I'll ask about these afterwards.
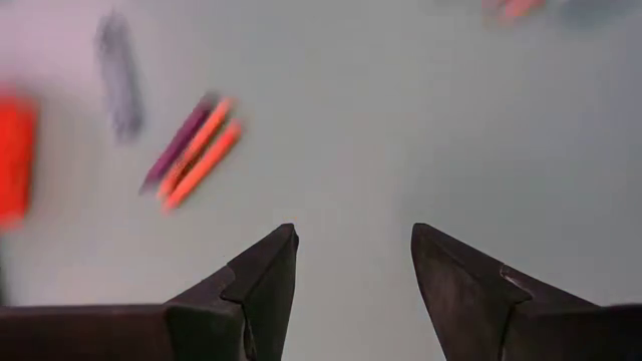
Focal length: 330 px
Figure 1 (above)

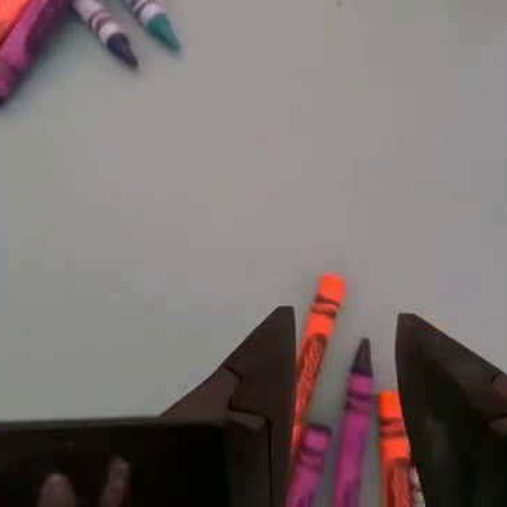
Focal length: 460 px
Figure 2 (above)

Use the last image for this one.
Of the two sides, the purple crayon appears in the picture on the right.
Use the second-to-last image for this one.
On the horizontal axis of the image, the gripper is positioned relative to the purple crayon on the right.
